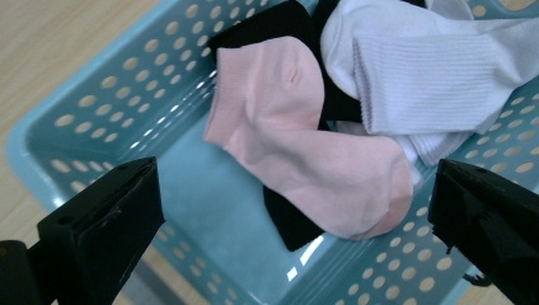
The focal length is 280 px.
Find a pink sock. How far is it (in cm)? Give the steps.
Location: (340, 174)
Edge pixels: (218, 63), (407, 207)
Apparent span = √((407 − 218)² + (207 − 63)²) = 238 px
Physical span ≈ 16.6 cm
Distance = focal length × physical span / apparent span = 280 × 16.6 / 238 = 19.5 cm
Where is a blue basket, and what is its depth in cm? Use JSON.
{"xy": [123, 113], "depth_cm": 17.9}
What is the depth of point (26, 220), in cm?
20.3
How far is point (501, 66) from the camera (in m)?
0.19
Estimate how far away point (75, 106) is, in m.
0.14
